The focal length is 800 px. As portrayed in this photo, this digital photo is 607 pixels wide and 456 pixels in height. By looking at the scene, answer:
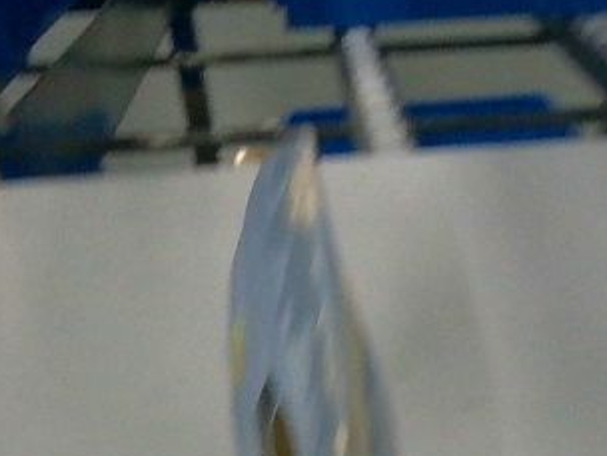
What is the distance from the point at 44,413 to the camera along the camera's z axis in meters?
0.295

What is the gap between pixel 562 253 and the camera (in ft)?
1.110

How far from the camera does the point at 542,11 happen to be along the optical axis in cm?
80.7

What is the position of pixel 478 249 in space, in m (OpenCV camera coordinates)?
(0.076, 0.009, 0.344)

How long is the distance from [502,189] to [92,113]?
0.393 meters

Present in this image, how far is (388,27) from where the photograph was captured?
2.824 ft

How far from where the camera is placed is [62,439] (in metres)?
0.285

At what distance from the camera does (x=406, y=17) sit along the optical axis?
2.645ft

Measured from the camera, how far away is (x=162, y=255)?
357mm

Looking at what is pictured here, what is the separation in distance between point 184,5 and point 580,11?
52.6 cm

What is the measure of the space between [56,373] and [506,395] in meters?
0.171

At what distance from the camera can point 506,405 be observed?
0.279 metres

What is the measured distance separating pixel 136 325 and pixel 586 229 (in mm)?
198

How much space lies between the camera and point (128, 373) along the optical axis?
12.08 inches

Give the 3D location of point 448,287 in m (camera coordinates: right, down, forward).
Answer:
(0.060, 0.025, 0.327)

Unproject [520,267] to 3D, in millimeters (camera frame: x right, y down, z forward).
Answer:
(92, 17, 333)
